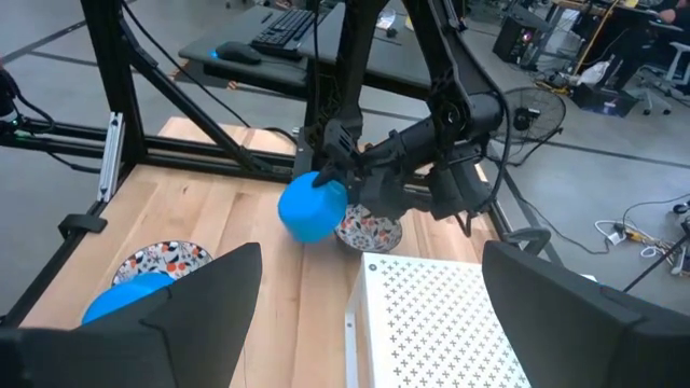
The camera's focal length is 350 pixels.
**The gripper must shift which way to line up with the blue mini bowl seen at (313, 206), left or right?**
left

**How far must the jaws travel forward to reach the level of the blue mini bowl seen at (313, 206), in inches? Round it. Don't use digits.**
fifteen inches

